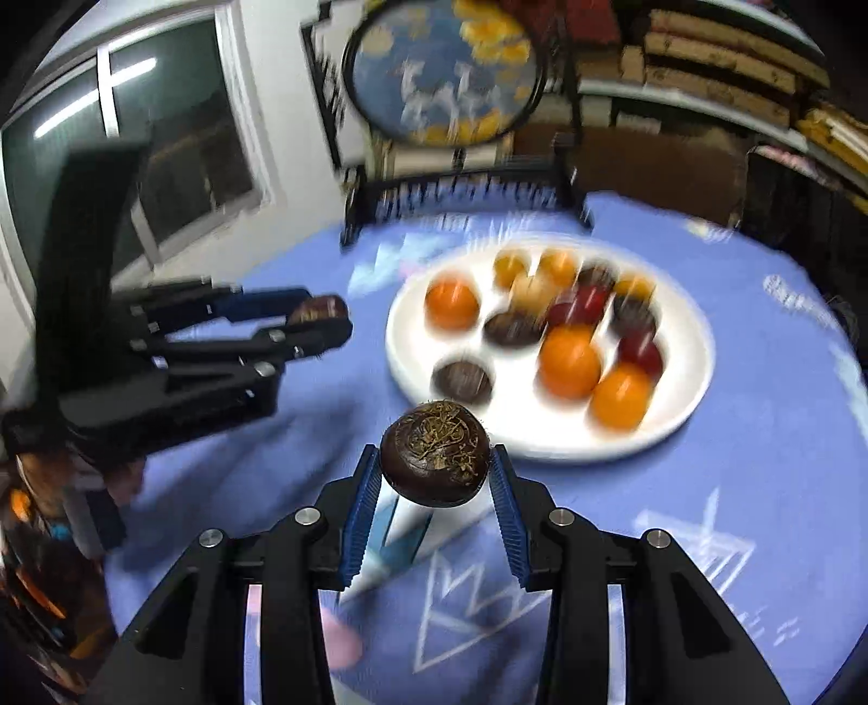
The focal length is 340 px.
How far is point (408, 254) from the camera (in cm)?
42.4
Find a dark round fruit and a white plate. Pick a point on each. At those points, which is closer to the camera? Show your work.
Dark round fruit: pixel (435, 454), depth ≈ 11.0 cm
White plate: pixel (535, 427), depth ≈ 19.7 cm
Comparison: 11.0 < 19.7
Closer: dark round fruit
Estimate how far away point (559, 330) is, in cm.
20.1
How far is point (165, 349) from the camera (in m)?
0.093
